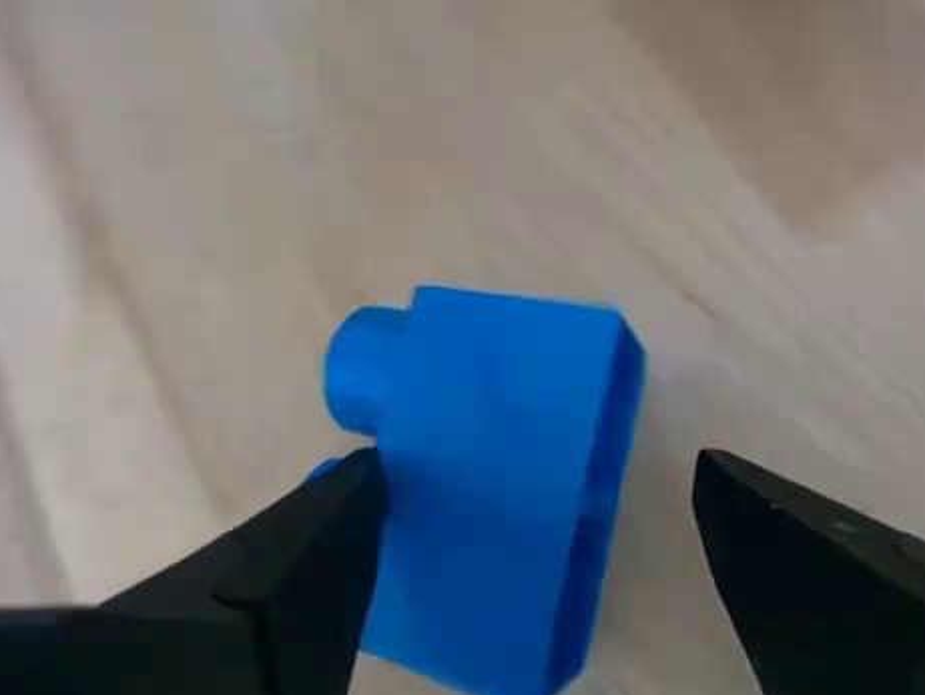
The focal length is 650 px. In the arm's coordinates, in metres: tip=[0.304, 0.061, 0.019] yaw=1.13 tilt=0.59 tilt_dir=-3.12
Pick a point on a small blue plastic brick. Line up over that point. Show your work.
Small blue plastic brick: at (494, 483)
Where the gripper would land: (541, 476)
Error right in the picture ≈ -0.006 m
Error up in the picture ≈ -0.002 m
Picture right, in the arm's axes = (cos(yaw), sin(yaw)) = (cos(1.13), sin(1.13)) = (0.427, 0.904)
Picture up, in the arm's axes = (-sin(yaw), cos(yaw)) = (-0.904, 0.427)
Move = error right · picture right + error up · picture up = -0.006 · (0.427, 0.904) + (-0.002) · (-0.904, 0.427) = (-0.001, -0.006) m
Goal = tip + move = (0.304, 0.061) + (-0.001, -0.006) = (0.303, 0.055) m
Distance to move = √((-0.001)² + (-0.006)²) = 0.006 m
Lined up to begin with (within 0.02 m)? 0.006 < 0.02, so yes
